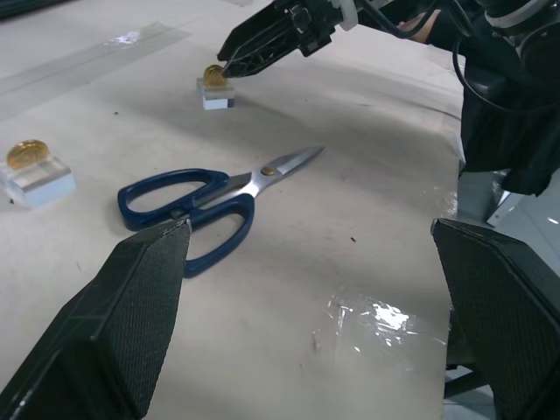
checking depth order, the surface at <266, 48> or the surface at <325, 260> nearer the camera? Answer: the surface at <325, 260>
Roughly how far is the surface at <325, 260> from the surface at <266, 48> in the actual scene? Answer: approximately 19.2 centimetres
Depth check: which is nearer the camera, the surface at <453, 160> or the surface at <298, 84>? Answer: the surface at <453, 160>
What is the depth value of the surface at <133, 380>? Answer: approximately 6.4 centimetres
please estimate depth for the surface at <178, 151> Answer: approximately 27.7 centimetres
Would you say the surface at <400, 129> sits under 20 centimetres away from the camera? True or false? Answer: false
Tell me how far it is between the surface at <298, 84> and the surface at <453, 160>. Answer: approximately 18.8 centimetres
